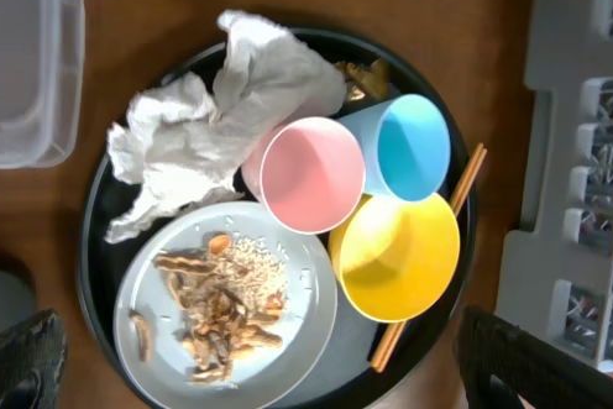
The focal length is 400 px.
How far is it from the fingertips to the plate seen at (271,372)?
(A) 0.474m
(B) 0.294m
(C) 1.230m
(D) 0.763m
(B) 0.294m
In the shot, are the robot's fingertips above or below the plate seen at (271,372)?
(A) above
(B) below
(A) above
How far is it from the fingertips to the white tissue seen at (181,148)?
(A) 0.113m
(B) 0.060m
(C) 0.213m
(C) 0.213m
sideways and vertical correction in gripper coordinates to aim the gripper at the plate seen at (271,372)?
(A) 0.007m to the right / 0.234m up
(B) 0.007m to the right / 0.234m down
(B) 0.007m to the right / 0.234m down
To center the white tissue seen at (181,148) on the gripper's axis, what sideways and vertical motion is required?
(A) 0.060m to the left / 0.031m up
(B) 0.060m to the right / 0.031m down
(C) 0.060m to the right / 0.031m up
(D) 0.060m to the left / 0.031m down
(D) 0.060m to the left / 0.031m down
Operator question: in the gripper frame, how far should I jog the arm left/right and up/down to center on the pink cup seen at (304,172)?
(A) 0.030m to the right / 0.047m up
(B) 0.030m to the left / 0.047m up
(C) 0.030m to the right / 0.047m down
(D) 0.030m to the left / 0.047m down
(C) 0.030m to the right / 0.047m down
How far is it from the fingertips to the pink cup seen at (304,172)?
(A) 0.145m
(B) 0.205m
(B) 0.205m
